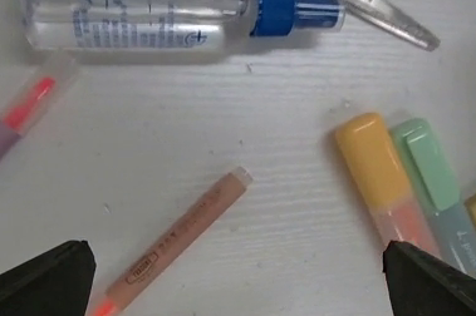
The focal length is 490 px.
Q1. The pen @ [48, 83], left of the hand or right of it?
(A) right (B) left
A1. (B)

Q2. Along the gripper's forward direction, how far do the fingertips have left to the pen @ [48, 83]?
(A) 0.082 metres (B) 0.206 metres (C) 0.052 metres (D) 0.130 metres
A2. (A)

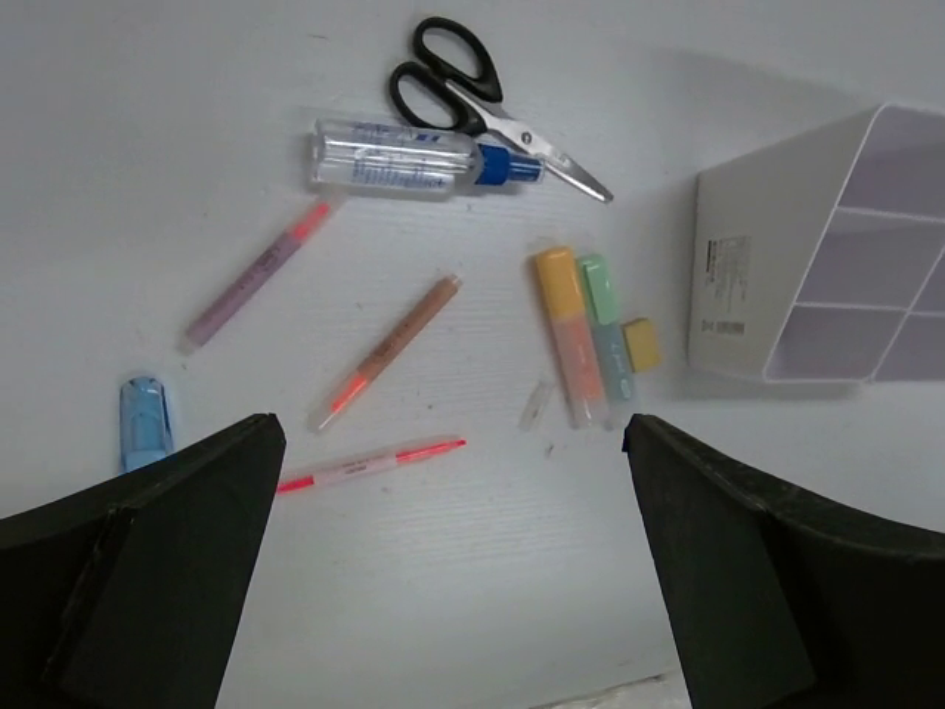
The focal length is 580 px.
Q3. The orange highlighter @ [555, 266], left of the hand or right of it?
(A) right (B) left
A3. (A)

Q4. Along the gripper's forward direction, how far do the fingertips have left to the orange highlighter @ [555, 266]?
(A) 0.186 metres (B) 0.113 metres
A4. (A)

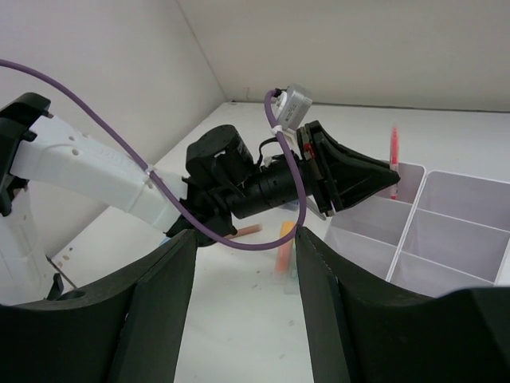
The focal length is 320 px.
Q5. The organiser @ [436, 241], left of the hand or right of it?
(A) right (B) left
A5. (A)

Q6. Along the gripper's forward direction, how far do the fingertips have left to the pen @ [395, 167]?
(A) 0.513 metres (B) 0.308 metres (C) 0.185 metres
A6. (C)

